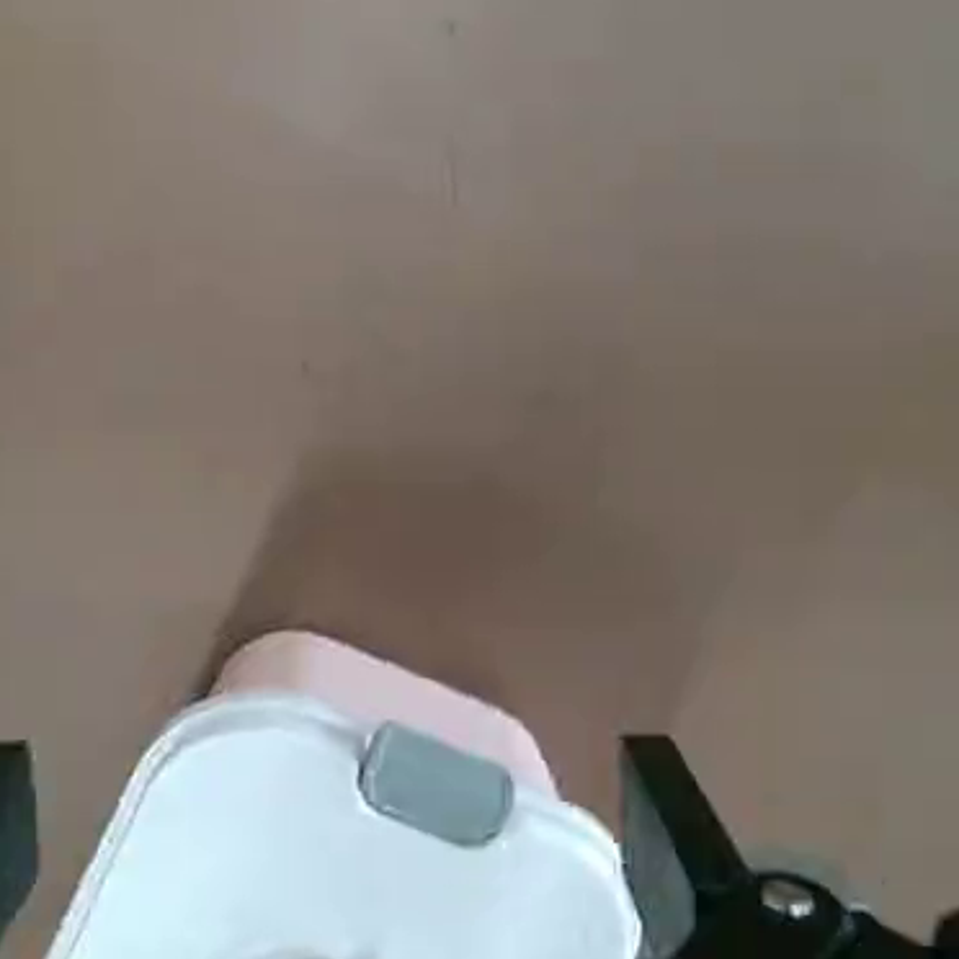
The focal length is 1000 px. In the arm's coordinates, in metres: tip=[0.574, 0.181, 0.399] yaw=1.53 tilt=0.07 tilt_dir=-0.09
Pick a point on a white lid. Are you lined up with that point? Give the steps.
White lid: pixel (246, 880)
Going straight down, the gripper lands at: (379, 364)
Error right in the image ~ -0.055 m
Error up in the image ~ -0.197 m
Image right, in the arm's axes = (cos(yaw), sin(yaw)) = (cos(1.53), sin(1.53)) = (0.041, 0.999)
Image up, in the arm's axes = (-sin(yaw), cos(yaw)) = (-0.999, 0.041)
Move = error right * image right + error up * image up = -0.055 * (0.041, 0.999) + (-0.197) * (-0.999, 0.041) = (0.195, -0.063) m
New position = tip + move = (0.574, 0.181) + (0.195, -0.063) = (0.769, 0.118) m
Length of the move = sqrt(0.195**2 + (-0.063)**2) = 0.205 m
Lined up (within 0.02 m)? 0.205 >= 0.02, so no
